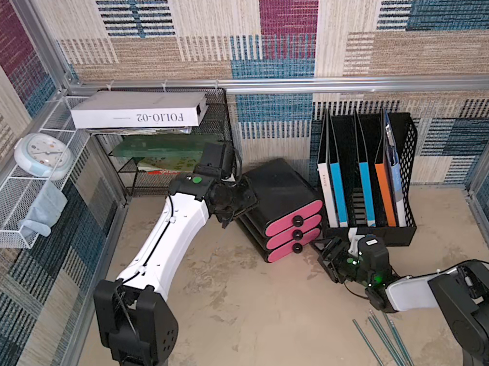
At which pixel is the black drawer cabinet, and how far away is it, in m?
(281, 209), 0.946 m
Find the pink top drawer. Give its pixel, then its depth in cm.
(294, 219), 94.7 cm
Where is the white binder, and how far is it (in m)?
(326, 182), 0.904 m
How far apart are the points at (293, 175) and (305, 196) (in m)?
0.07
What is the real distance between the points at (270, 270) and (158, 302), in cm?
56.5
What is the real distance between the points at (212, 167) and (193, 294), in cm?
44.9
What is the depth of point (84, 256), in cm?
104.7
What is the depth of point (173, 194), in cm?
60.4
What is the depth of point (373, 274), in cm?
79.9
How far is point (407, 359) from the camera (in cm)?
87.0
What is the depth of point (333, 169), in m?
0.87
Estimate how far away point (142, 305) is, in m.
0.48
